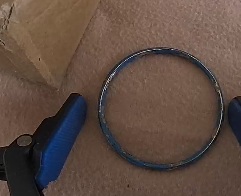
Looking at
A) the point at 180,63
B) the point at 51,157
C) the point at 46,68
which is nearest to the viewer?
the point at 51,157

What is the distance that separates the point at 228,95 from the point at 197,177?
0.164 feet

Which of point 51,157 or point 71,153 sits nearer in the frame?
point 51,157

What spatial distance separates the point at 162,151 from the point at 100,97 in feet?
0.144

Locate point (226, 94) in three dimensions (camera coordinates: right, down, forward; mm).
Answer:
(60, 0, 112)

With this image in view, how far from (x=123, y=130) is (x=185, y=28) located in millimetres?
75

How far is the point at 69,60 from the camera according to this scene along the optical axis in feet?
0.400

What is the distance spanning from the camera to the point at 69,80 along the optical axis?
0.126 metres

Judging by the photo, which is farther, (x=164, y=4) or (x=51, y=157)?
(x=164, y=4)

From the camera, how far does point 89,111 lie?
0.119 meters

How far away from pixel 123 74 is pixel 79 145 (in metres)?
0.048

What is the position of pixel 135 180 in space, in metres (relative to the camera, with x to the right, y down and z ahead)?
(0.006, 0.043, 0.105)

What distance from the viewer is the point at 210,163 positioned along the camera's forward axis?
0.337ft

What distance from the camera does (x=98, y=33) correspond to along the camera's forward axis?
134 millimetres

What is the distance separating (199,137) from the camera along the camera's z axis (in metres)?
0.107

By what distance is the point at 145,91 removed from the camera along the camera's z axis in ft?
0.391

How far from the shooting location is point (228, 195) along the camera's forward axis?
0.095m

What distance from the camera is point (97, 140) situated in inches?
4.48

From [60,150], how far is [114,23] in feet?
0.292

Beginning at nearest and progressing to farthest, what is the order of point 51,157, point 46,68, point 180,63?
1. point 51,157
2. point 46,68
3. point 180,63

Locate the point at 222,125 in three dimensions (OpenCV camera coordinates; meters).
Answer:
(0.055, 0.018, 0.108)

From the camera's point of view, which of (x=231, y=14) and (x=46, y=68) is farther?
(x=231, y=14)

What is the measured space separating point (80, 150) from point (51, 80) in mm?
40
